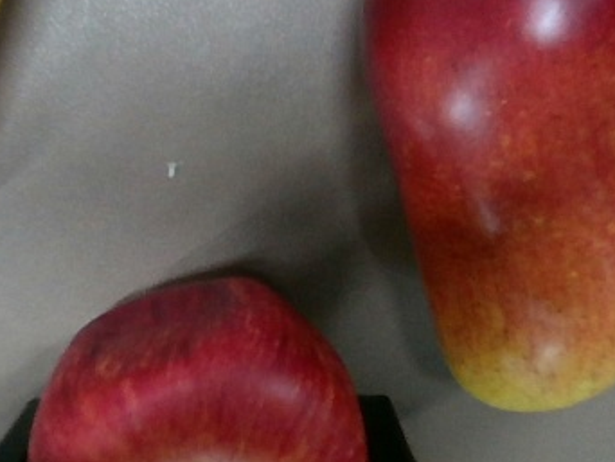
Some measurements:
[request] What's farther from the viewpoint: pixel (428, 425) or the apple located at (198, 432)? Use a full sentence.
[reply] Of the two, pixel (428, 425) and the apple located at (198, 432), the farther is pixel (428, 425).
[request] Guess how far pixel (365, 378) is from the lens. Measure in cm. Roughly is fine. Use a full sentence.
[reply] From the lens, pixel (365, 378) is about 18cm away.
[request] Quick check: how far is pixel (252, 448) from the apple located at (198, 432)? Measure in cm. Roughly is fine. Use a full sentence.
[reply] Pixel (252, 448) and the apple located at (198, 432) sit about 1cm from each other.
